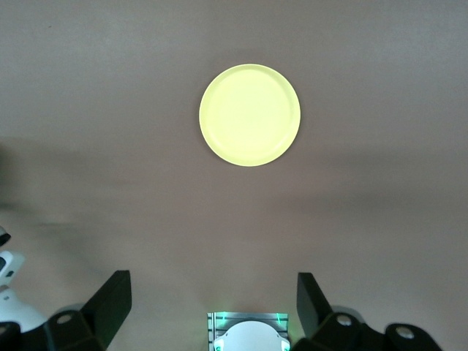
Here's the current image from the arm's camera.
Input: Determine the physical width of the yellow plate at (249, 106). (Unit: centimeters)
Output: ~18.2 centimeters
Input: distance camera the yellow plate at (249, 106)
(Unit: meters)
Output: ~0.522 meters
